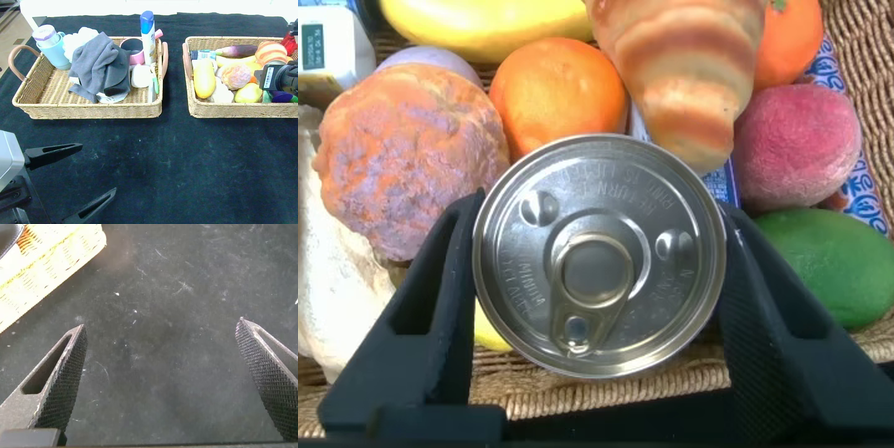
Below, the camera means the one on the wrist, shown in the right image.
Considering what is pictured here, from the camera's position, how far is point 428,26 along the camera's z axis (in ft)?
0.71

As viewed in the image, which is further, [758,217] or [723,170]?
[758,217]

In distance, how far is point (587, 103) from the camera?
17.9cm

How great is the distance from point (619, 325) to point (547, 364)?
0.071 ft

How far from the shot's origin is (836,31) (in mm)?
276

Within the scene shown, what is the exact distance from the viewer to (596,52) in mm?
189

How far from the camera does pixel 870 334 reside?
0.20m

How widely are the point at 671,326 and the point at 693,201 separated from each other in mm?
33

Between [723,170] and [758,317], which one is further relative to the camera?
[723,170]

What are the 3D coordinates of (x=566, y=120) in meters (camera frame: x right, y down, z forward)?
(-0.013, -0.045, 0.177)

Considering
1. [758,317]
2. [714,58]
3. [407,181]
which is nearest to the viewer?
[758,317]

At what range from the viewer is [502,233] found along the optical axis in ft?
0.34

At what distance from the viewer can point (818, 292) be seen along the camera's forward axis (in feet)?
0.62

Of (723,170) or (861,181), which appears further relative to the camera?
(861,181)

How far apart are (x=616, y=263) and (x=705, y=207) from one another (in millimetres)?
27

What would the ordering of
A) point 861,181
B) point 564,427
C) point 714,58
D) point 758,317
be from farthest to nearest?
point 861,181, point 564,427, point 714,58, point 758,317

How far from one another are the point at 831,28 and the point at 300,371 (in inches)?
14.76

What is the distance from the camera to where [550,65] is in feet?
0.59

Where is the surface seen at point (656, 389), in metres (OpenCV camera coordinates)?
(0.024, 0.066, 0.162)

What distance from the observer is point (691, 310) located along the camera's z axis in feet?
0.35

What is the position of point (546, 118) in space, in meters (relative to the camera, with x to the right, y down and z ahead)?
(-0.022, -0.046, 0.175)

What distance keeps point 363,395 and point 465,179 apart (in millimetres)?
89

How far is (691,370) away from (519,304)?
0.10 metres
